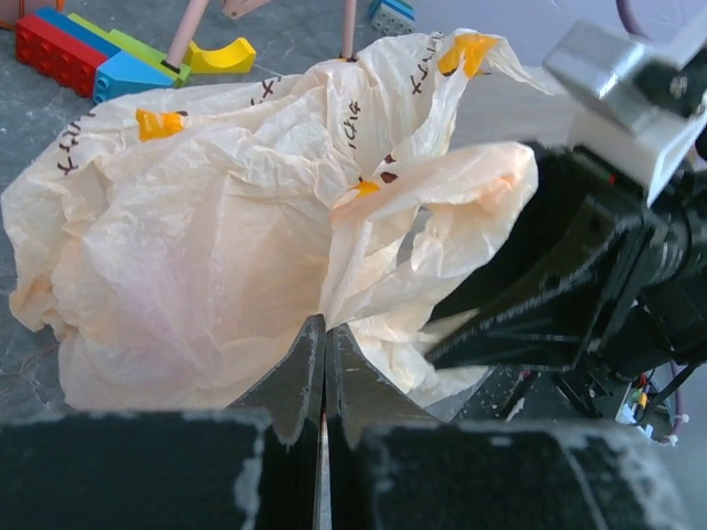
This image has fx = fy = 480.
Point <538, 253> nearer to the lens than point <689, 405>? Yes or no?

yes

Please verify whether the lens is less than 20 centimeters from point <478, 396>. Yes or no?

no

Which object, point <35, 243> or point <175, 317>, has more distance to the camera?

point <35, 243>

